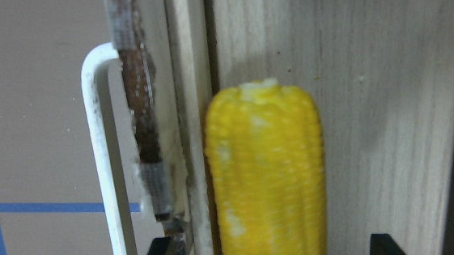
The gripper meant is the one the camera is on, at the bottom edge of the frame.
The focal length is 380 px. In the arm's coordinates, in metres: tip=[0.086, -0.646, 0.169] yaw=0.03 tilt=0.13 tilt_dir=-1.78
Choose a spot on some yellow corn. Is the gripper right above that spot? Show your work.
Yellow corn: at (264, 142)
Going straight down, the gripper lands at: (268, 241)
Error right in the image ≈ -0.002 m
Error up in the image ≈ 0.046 m
Image right, in the arm's axes = (cos(yaw), sin(yaw)) = (cos(0.03), sin(0.03)) = (1.000, 0.030)
Image up, in the arm's axes = (-sin(yaw), cos(yaw)) = (-0.030, 1.000)
Move = error right × image right + error up × image up = -0.002 × (1.000, 0.030) + 0.046 × (-0.030, 1.000) = (-0.003, 0.046) m
Goal = tip + move = (0.086, -0.646) + (-0.003, 0.046) = (0.083, -0.600) m
Distance to move = √((-0.003)² + 0.046²) = 0.046 m
Lined up (within 0.02 m)? 0.046 ≥ 0.02, so no
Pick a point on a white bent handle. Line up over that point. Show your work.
White bent handle: at (103, 55)
Going straight down, the gripper lands at: (268, 241)
Error right in the image ≈ -0.070 m
Error up in the image ≈ 0.082 m
Image right, in the arm's axes = (cos(yaw), sin(yaw)) = (cos(0.03), sin(0.03)) = (1.000, 0.030)
Image up, in the arm's axes = (-sin(yaw), cos(yaw)) = (-0.030, 1.000)
Move = error right × image right + error up × image up = -0.070 × (1.000, 0.030) + 0.082 × (-0.030, 1.000) = (-0.072, 0.080) m
Goal = tip + move = (0.086, -0.646) + (-0.072, 0.080) = (0.014, -0.566) m
Distance to move = √((-0.072)² + 0.080²) = 0.108 m
Already lined up (within 0.02 m)? 0.108 ≥ 0.02, so no
